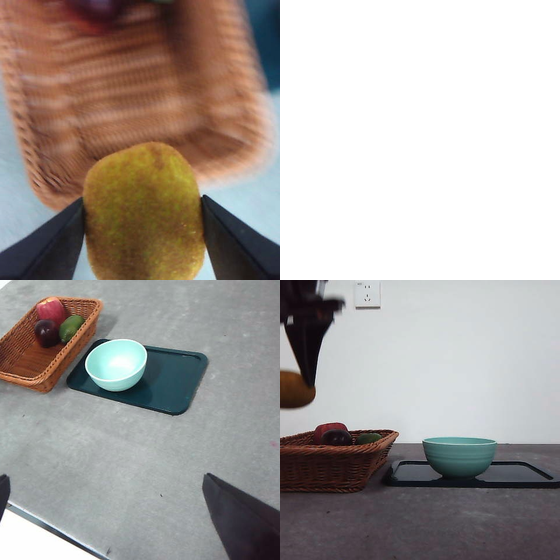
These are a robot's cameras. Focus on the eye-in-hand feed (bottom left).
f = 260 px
Please check if the bowl located at <115, 364>'s width goes beyond 7 cm.
yes
Which is farther out, the green fruit located at <70, 327> or the plate located at <172, 378>?
the green fruit
How long is the green fruit located at <70, 327> from one end to the other? Round it.
7 cm
